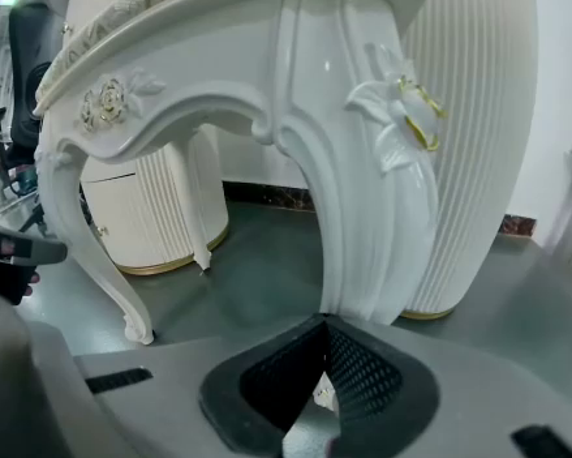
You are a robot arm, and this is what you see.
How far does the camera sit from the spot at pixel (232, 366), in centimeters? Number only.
6.6
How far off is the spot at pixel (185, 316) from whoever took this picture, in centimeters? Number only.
36.2
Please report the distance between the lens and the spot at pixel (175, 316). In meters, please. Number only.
0.361
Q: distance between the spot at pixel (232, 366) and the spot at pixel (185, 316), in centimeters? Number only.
36.6
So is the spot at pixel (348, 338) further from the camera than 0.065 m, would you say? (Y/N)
Y
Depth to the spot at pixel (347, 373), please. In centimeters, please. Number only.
8.5
